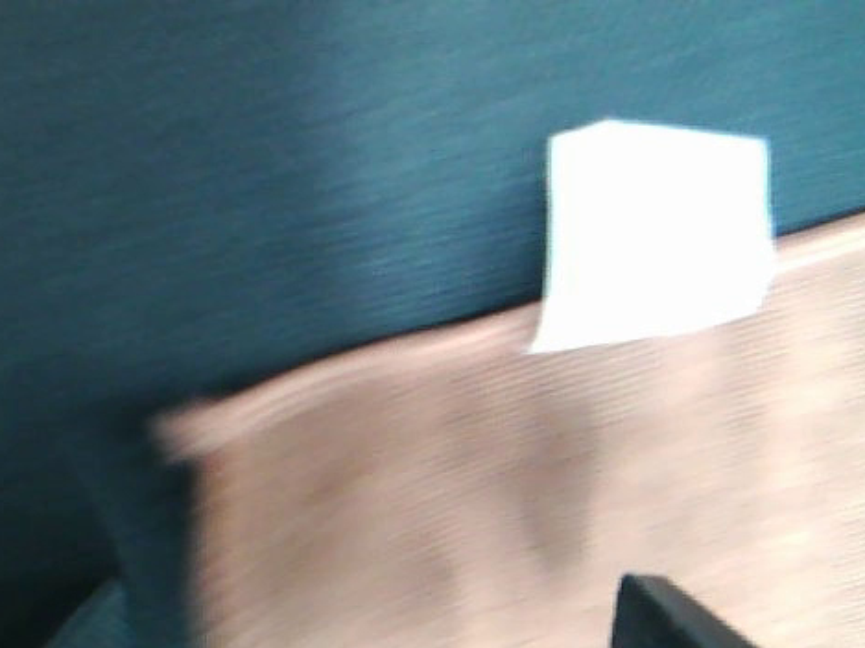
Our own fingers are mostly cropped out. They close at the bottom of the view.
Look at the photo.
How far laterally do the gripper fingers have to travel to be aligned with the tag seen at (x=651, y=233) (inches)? Right by 1.6 inches.
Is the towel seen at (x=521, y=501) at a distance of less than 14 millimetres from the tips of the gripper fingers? Nope.
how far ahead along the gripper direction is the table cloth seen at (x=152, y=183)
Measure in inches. About 0.4 inches.
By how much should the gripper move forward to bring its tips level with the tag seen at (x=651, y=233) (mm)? About 28 millimetres.
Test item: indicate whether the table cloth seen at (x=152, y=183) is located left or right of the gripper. Left.
